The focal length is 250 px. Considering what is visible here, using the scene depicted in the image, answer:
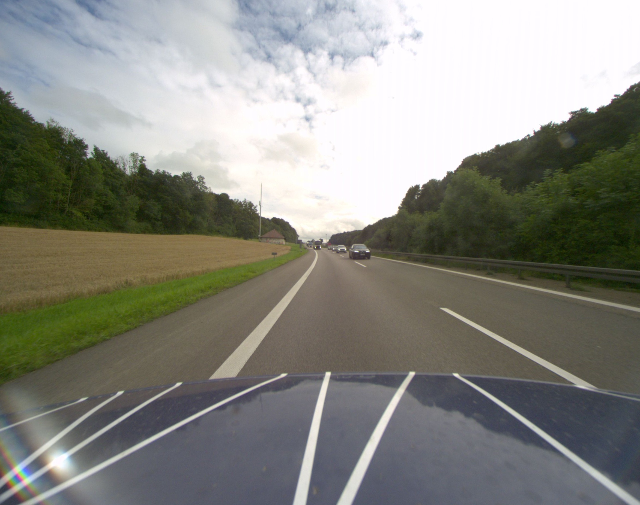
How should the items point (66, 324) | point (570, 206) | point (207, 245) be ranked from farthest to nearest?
point (207, 245) > point (570, 206) > point (66, 324)

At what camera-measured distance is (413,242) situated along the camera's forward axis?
2539cm

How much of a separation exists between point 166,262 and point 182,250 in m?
15.4

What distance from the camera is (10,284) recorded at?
36.7ft

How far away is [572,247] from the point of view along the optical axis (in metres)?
9.88

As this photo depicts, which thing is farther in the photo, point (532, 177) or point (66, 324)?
point (532, 177)

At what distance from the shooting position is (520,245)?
12522mm

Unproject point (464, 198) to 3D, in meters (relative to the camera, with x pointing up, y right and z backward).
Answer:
(4.15, 11.17, -18.58)

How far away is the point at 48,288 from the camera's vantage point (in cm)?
1095

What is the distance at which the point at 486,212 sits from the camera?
14.3 m

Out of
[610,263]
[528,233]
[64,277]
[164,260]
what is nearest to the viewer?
[610,263]

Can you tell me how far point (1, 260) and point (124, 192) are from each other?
7123 centimetres

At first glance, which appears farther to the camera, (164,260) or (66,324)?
(164,260)

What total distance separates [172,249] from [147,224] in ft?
186

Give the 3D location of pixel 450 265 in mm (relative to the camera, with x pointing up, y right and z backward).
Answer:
(-852, 8296, -15436)

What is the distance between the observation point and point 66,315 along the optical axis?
24.5ft

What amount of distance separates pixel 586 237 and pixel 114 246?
41682mm

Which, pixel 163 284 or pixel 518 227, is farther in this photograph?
pixel 163 284

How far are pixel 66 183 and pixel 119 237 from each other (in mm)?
21036

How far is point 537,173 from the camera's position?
6082 centimetres

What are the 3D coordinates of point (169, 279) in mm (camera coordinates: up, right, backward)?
(-1673, -9487, -16194)

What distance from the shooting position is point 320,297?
8008 mm

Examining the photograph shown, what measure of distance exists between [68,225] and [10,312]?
219ft
